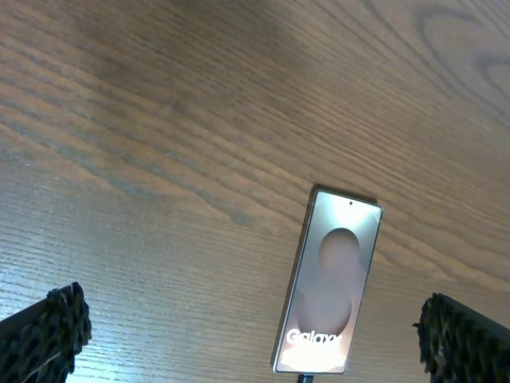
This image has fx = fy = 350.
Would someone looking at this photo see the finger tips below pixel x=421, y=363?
No.
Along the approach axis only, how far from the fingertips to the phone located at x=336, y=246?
Still 18.6cm.
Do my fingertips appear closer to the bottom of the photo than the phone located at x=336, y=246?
Yes.
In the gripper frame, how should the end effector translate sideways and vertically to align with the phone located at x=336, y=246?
The sideways and vertical offset from the gripper's axis to the phone located at x=336, y=246 is 7.3cm to the right and 10.8cm down.
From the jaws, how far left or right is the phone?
7.3cm to the right to line up with the phone.
